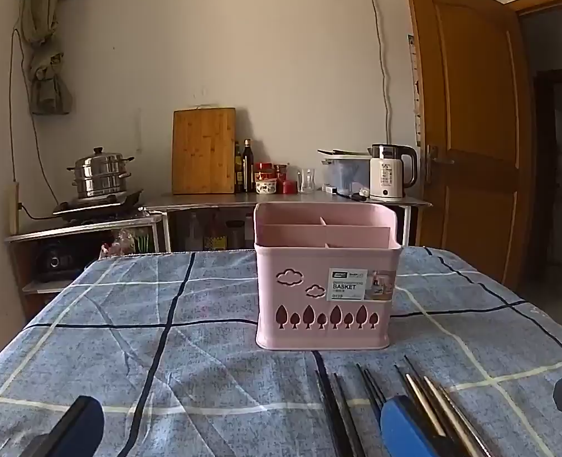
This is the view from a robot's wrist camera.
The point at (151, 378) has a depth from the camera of 28 cm.
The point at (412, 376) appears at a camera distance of 29 cm.
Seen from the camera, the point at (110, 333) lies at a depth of 36 cm.
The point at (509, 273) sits 169 cm from the camera.
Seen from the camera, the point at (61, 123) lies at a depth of 153 cm.
